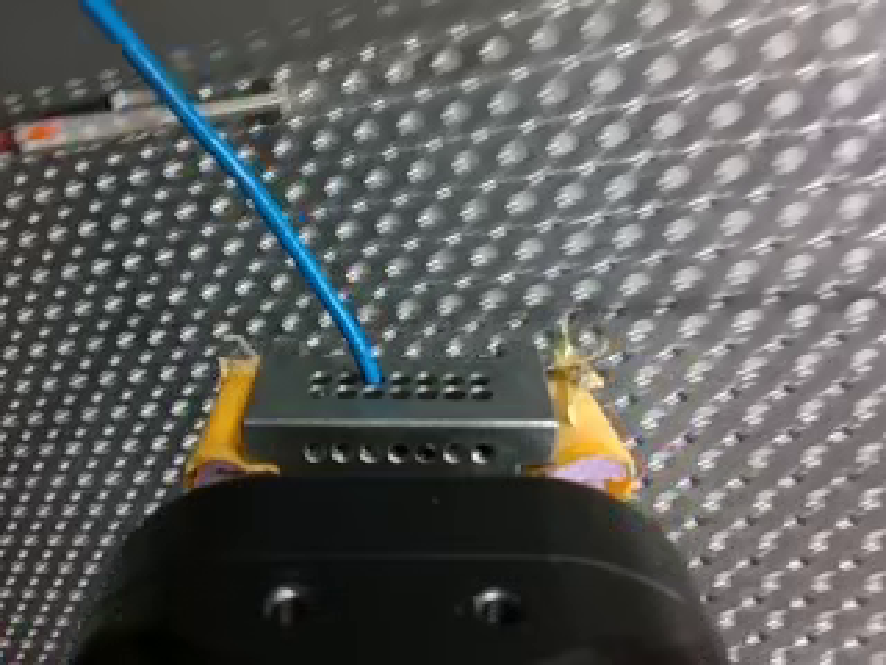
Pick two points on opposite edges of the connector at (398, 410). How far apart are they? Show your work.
Real span: about 4.3 cm
Edge pixels: (245, 410), (552, 410)
Span in the image = 552 - 245 = 307 px
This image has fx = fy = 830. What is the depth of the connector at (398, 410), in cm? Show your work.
Depth = focal length * real span / span in the image = 830 * 4.3 / 307 = 11.6 cm
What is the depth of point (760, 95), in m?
0.30
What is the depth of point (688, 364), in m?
0.34
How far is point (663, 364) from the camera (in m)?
0.35
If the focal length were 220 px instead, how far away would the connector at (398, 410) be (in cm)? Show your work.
Depth = focal length * real span / span in the image = 220 * 4.3 / 307 = 3.1 cm
